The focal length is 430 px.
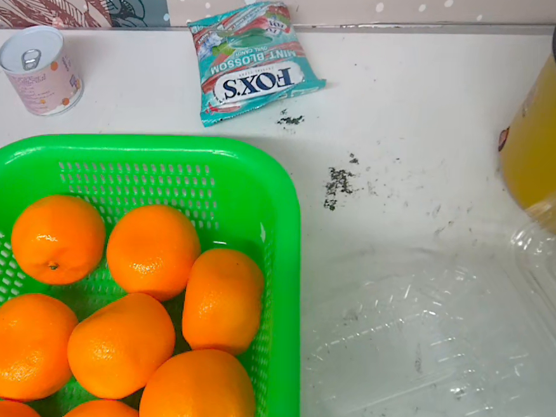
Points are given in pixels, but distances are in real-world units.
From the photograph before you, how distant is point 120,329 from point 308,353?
150 millimetres

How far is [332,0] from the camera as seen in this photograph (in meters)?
0.566

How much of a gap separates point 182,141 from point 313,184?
0.492 ft

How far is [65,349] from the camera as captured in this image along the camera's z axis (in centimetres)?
28.7

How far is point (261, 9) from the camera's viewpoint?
1.720 feet

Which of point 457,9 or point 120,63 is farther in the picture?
point 457,9

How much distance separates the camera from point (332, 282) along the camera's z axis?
0.377 m

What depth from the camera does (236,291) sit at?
0.952ft

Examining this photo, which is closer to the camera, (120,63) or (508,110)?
(508,110)

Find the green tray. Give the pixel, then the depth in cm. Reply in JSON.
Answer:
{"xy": [133, 147], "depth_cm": 32.8}

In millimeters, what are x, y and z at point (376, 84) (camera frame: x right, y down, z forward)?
(105, -128, 502)

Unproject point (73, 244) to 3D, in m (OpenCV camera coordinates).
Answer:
(-0.165, 0.027, 0.320)

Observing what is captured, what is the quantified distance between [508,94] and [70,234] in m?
0.457

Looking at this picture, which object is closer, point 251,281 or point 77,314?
point 251,281

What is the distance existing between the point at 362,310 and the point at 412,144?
0.583 ft

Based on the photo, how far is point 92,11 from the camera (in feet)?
1.907

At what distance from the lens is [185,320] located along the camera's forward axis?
294 millimetres

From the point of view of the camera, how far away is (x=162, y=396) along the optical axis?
9.97 inches
